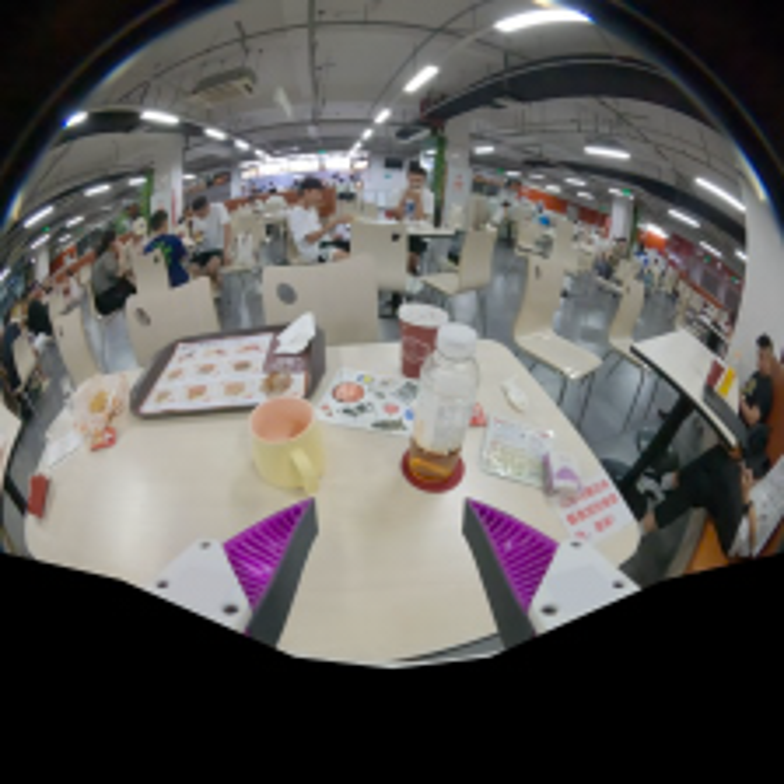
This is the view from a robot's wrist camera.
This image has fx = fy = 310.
> to bring the dark tray at (313, 362) to the plastic bottle at (449, 372), closer to camera or farther from camera?
closer
> Would carrying the brown cup at (421, 323) to the plastic bottle at (449, 372) move it farther from the camera or closer to the camera?
closer
> Direction check: does moving the dark tray at (313, 362) to the red coaster at (460, 474) mean going left or right in the image?
right
